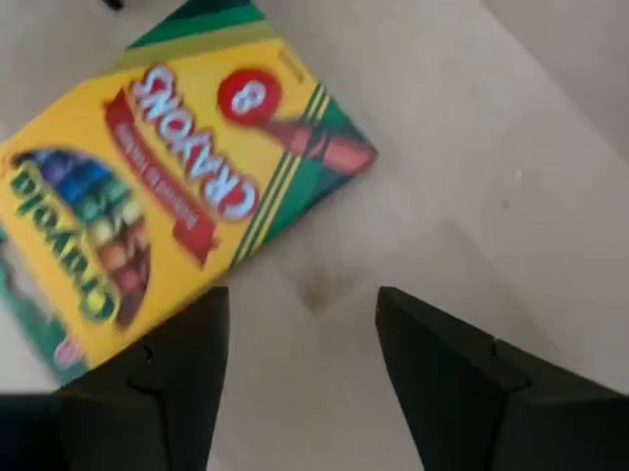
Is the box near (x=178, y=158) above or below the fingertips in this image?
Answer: above
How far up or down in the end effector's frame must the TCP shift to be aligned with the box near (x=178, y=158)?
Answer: up 3.3 cm
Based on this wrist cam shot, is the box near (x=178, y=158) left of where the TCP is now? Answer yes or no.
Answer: yes
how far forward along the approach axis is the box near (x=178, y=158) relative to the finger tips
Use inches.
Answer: 1 inch
